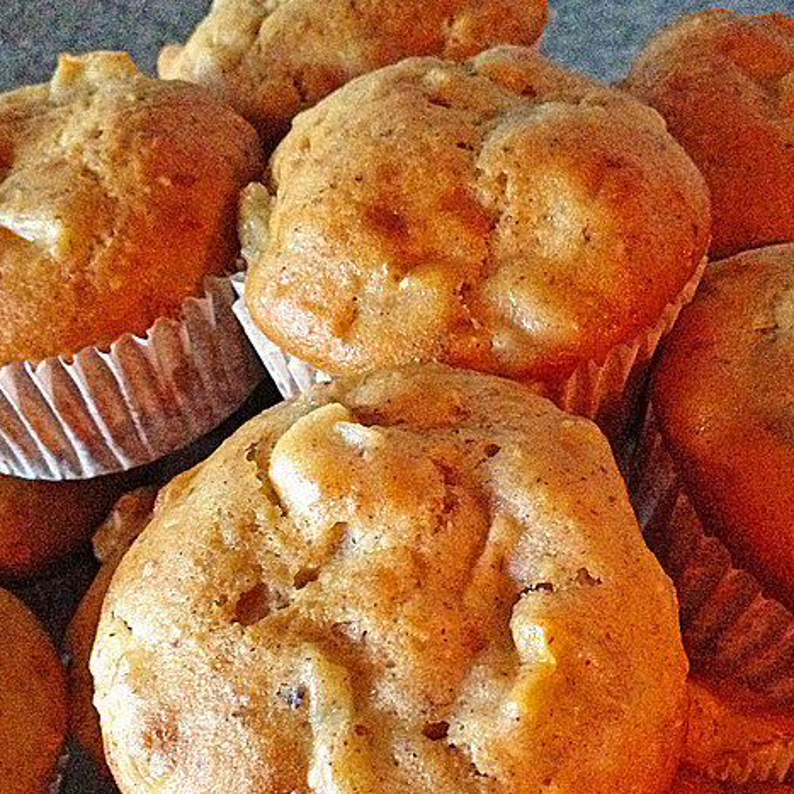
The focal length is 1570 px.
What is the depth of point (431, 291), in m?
0.218
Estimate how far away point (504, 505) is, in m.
0.191
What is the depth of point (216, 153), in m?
0.255
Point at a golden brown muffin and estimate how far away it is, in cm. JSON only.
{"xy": [393, 667], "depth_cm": 18.4}
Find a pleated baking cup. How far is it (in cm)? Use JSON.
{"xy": [567, 390], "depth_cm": 22.6}
